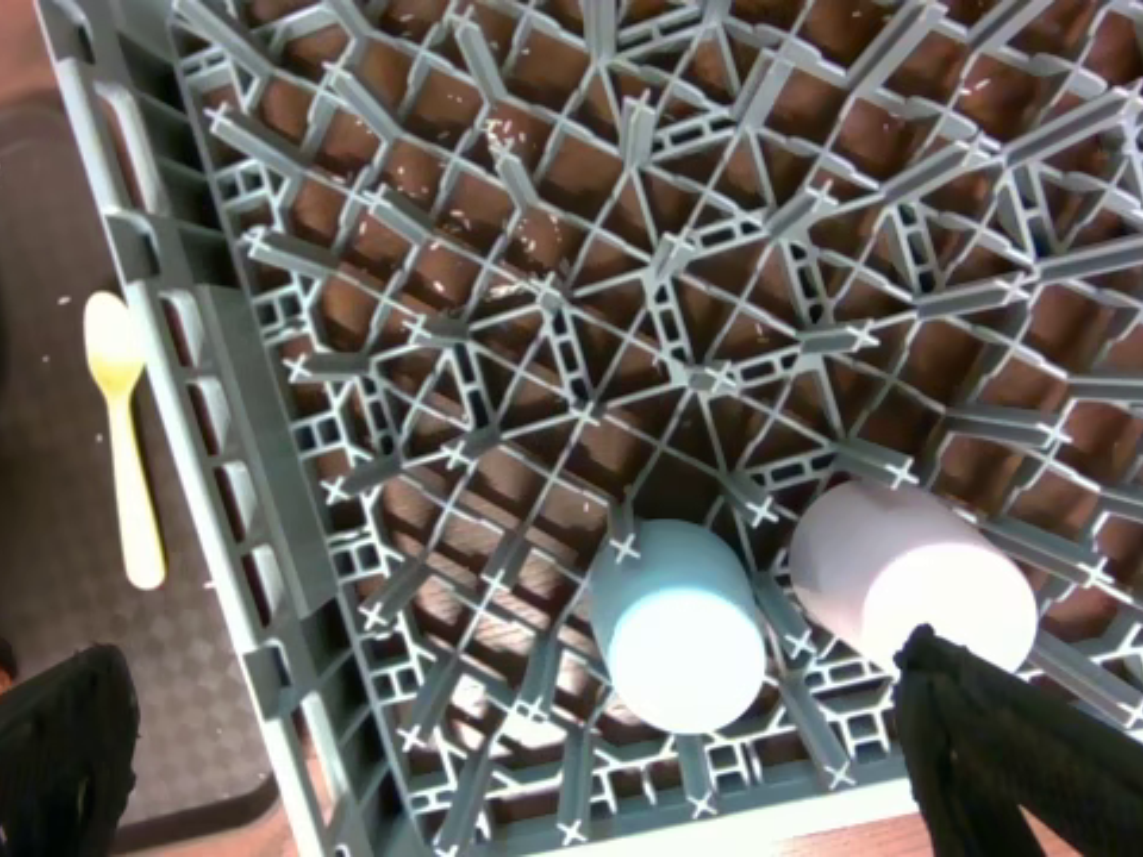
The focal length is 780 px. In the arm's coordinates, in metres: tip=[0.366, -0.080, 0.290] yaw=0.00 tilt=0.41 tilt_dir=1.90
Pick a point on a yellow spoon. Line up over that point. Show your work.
Yellow spoon: at (113, 346)
Spot straight below the gripper: (585, 473)
Gap right in the picture ≈ -0.251 m
Gap up in the picture ≈ 0.063 m
Picture right, in the arm's axes = (cos(yaw), sin(yaw)) = (cos(0.00), sin(0.00)) = (1.000, 0.000)
Picture up, in the arm's axes = (-sin(yaw), cos(yaw)) = (0.000, 1.000)
Move = gap right × picture right + gap up × picture up = -0.251 × (1.000, 0.000) + 0.063 × (0.000, 1.000) = (-0.251, 0.063) m
New position = tip + move = (0.366, -0.080) + (-0.251, 0.063) = (0.115, -0.017) m
Length of the move = √((-0.251)² + 0.063²) = 0.259 m
Lined up before moving (within 0.02 m)? 0.259 ≥ 0.02, so no
